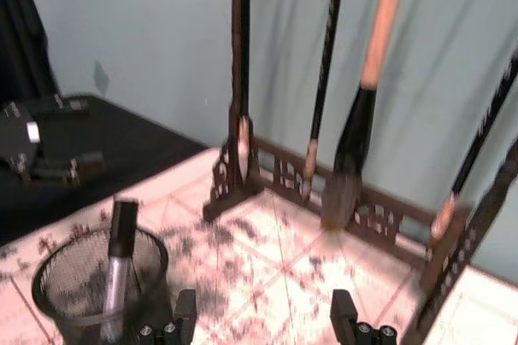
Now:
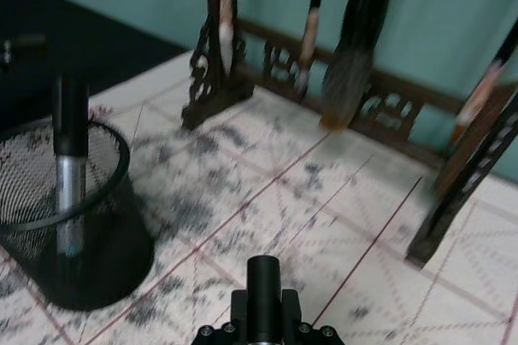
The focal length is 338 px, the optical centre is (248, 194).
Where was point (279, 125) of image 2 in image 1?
[287, 220]
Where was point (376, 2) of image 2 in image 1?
[360, 144]
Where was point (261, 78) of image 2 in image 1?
[272, 184]
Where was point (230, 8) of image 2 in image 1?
[247, 132]
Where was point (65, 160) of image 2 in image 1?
[116, 260]
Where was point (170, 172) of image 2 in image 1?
[192, 262]
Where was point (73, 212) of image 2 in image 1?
[126, 308]
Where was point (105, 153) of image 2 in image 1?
[145, 252]
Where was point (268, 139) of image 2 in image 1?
[277, 233]
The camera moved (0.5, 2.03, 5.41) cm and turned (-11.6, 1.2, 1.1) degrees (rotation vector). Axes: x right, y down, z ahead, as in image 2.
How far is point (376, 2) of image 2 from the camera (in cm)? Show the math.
In image 1: (360, 144)
Lens distortion: small
Corrected for the turn = (360, 144) rotated by (11.6, -1.2, -1.1) degrees = (356, 69)
Shift in y = 69 - 2 = 67 px
Pixels from centre = 69 - 194 = -125 px
Depth = (focal length * move down - pixels from centre * move ahead) / shift = (338 * 2.03 - (-125) * 5.41) / 67 = (686.14 - (-676.25)) / 67 = 1362.39 / 67 = 20.3 cm
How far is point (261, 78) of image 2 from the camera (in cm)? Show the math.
In image 1: (272, 184)
Lens distortion: small
Corrected for the turn = (272, 184) rotated by (11.6, -1.2, -1.1) degrees = (265, 114)
Shift in y = 114 - 78 = 36 px
Pixels from centre = 114 - 194 = -80 px
Depth = (focal length * move down - pixels from centre * move ahead) / shift = (338 * 2.03 - (-80) * 5.41) / 36 = (686.14 - (-432.8)) / 36 = 1118.94 / 36 = 31.1 cm
